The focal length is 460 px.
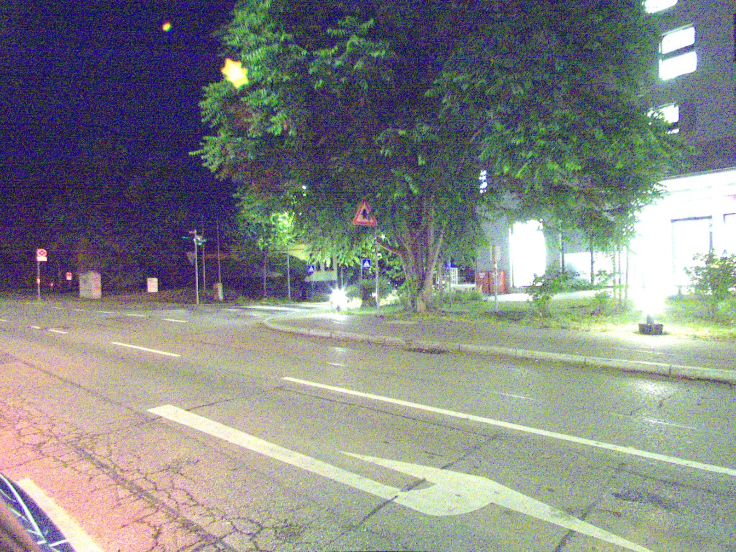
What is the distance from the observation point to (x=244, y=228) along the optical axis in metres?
31.1

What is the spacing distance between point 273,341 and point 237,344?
2.43 feet

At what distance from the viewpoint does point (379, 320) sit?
1200 centimetres

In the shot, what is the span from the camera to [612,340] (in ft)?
26.0

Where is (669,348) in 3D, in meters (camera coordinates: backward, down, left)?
(-7.07, 1.12, -4.76)

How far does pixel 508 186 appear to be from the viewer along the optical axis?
13610mm

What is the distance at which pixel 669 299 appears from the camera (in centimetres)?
1417

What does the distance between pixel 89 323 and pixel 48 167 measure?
3145cm

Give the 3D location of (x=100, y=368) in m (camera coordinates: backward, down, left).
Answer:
(-7.58, 1.46, 4.29)

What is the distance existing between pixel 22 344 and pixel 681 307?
53.5 feet

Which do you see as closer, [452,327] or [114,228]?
[452,327]

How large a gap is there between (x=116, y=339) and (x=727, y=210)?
20.6 m

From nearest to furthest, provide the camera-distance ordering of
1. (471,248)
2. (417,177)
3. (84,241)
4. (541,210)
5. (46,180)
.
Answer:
(417,177) < (541,210) < (471,248) < (84,241) < (46,180)

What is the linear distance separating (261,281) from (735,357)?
35099 millimetres

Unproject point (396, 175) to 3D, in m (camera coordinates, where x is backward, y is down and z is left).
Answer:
(-9.46, -2.02, -0.60)

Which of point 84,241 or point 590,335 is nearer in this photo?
point 590,335

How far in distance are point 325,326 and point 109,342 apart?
4.82m

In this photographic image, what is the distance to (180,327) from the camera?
13.5 meters

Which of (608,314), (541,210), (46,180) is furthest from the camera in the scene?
(46,180)

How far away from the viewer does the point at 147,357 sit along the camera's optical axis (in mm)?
8465

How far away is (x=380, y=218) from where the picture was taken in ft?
41.5

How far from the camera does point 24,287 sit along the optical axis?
43.2 m

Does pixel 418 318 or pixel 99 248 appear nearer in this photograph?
pixel 418 318
